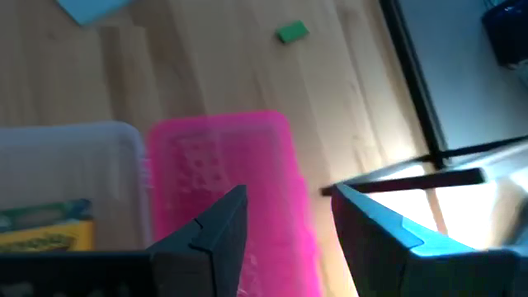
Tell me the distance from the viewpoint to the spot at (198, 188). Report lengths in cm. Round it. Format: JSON {"answer_cm": 27}
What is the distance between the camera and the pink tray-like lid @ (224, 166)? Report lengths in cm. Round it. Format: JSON {"answer_cm": 28}
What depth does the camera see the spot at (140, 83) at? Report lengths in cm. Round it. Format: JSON {"answer_cm": 27}
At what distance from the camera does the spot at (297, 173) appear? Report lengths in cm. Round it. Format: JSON {"answer_cm": 32}
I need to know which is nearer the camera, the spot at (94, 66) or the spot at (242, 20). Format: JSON {"answer": "spot at (94, 66)"}
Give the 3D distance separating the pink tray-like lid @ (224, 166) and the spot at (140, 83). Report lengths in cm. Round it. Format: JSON {"answer_cm": 12}
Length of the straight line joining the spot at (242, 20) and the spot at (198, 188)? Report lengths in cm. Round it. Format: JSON {"answer_cm": 21}
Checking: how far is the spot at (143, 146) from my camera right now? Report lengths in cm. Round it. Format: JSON {"answer_cm": 23}
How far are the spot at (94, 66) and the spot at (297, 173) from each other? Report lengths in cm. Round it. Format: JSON {"answer_cm": 24}
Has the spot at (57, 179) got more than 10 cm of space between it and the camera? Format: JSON {"answer": true}
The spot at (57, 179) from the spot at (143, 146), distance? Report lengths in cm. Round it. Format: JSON {"answer_cm": 8}
